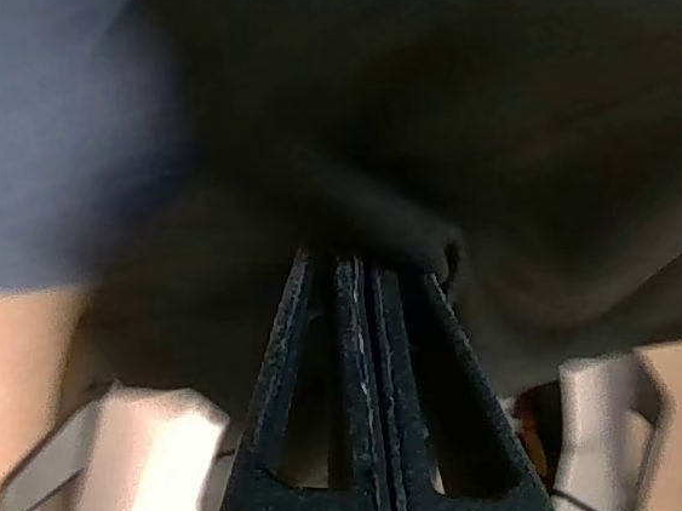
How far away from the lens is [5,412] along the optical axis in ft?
2.247

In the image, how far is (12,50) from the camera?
0.418 ft

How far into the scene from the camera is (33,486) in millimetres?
511

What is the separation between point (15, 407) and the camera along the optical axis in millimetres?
687

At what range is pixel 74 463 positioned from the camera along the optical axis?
0.515m
